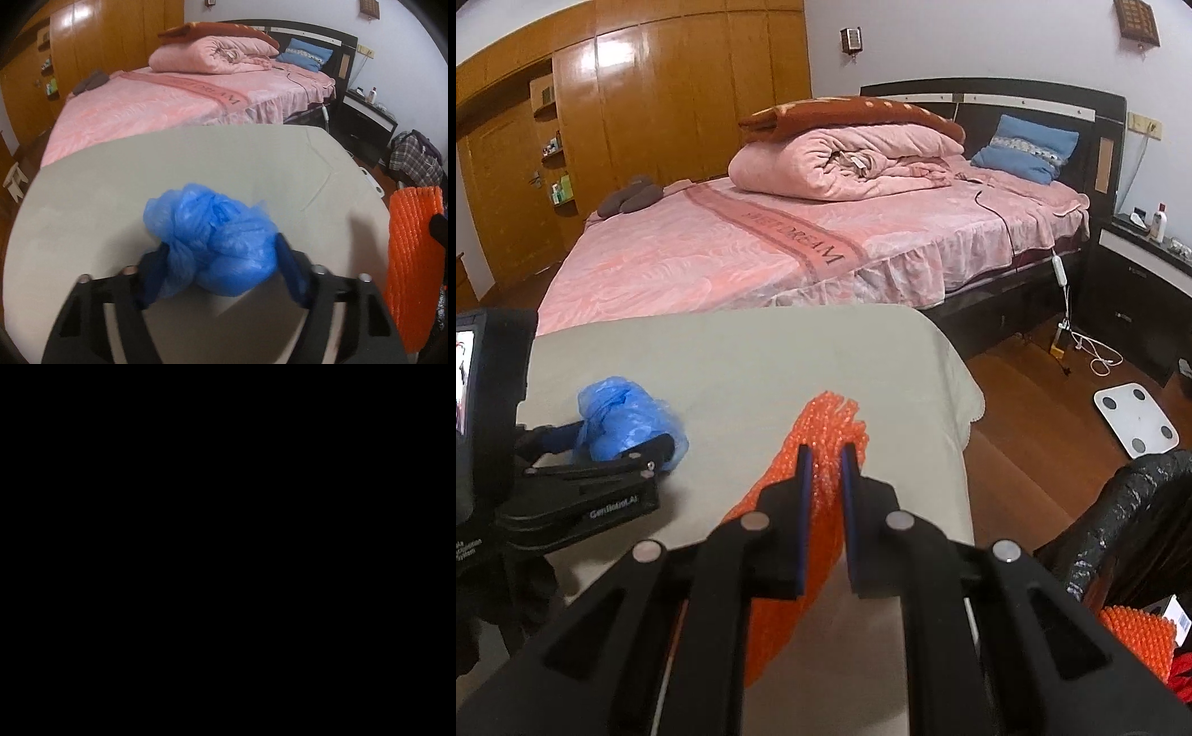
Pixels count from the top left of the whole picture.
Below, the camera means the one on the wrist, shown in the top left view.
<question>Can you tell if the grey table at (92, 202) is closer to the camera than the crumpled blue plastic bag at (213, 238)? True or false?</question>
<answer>False</answer>
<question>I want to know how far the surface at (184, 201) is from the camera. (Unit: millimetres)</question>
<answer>99 mm</answer>
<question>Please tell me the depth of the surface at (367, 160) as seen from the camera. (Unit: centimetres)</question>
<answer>103.3 cm</answer>
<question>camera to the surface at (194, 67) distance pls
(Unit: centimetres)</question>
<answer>70.1 cm</answer>
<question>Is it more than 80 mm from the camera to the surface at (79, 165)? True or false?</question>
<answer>True</answer>
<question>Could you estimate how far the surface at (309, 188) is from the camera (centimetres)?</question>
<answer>16.8 cm</answer>
